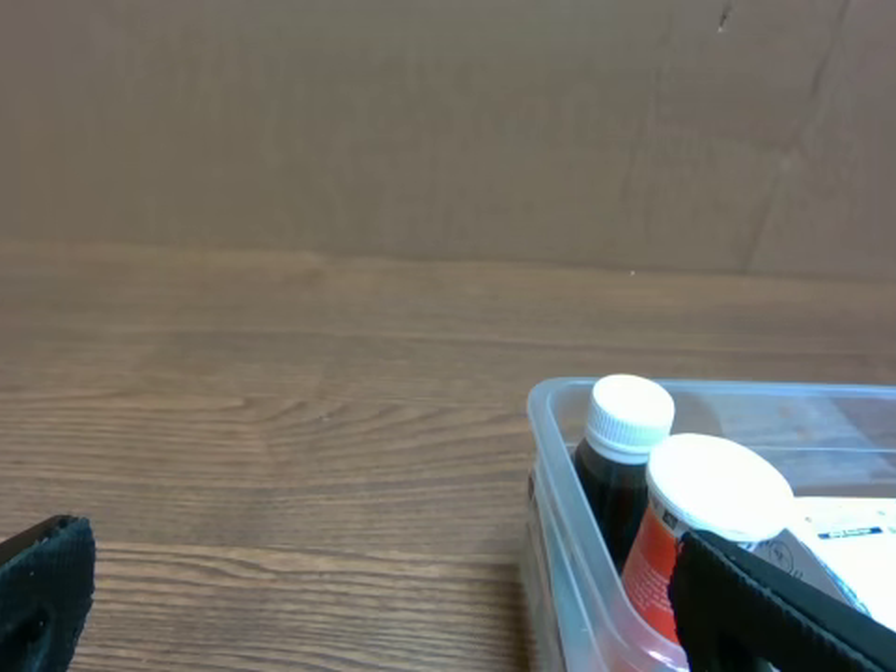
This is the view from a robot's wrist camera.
The container seen at column 857, row 441 sits 11.2 inches from the gripper's fingertips.
